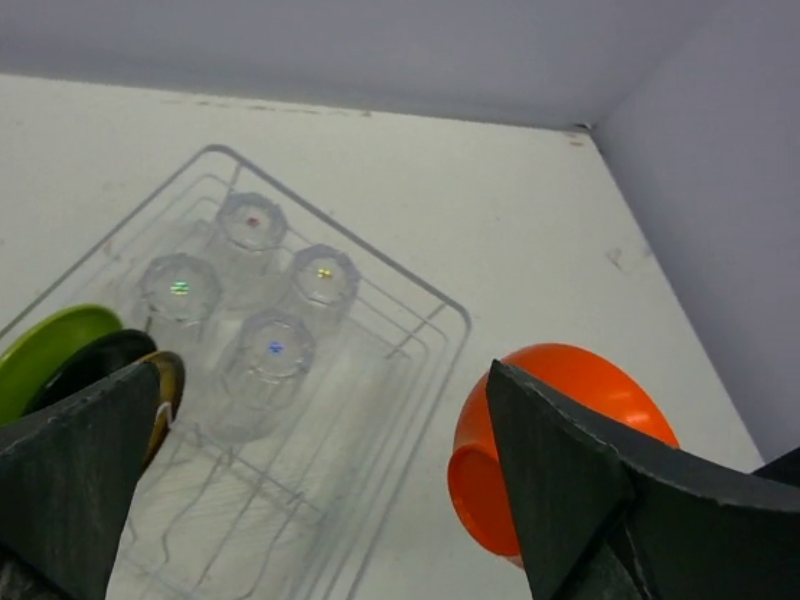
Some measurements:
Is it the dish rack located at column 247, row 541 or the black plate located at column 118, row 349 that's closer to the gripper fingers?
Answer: the black plate
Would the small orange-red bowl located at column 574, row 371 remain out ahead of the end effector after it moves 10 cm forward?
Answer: no
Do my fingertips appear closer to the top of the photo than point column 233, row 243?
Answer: no
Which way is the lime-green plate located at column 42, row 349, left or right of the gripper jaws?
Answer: left
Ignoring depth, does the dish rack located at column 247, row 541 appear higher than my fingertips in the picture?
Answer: no
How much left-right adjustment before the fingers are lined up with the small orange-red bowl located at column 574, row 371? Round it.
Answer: right 10 cm
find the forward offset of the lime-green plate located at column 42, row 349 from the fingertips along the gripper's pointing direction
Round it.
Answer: approx. 14 cm
